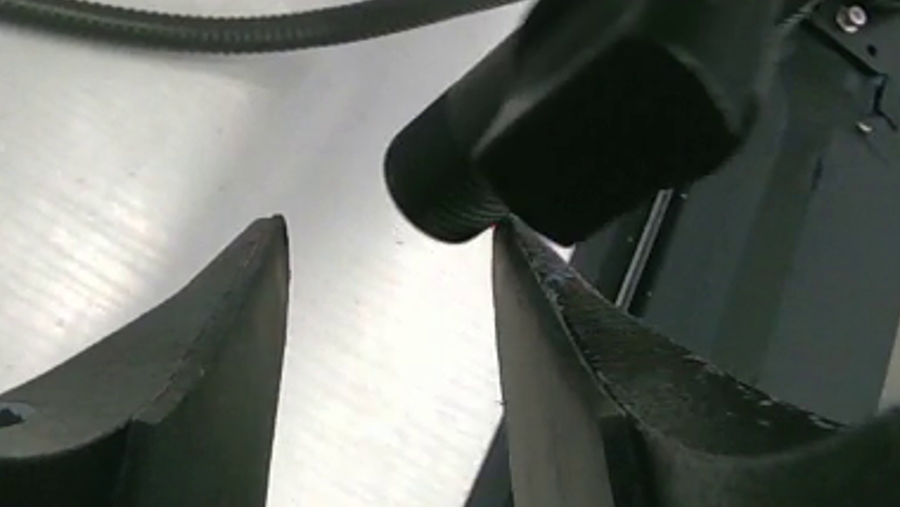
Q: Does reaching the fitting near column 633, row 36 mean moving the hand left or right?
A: Aligning the TCP with the fitting near column 633, row 36 requires a shift to the right.
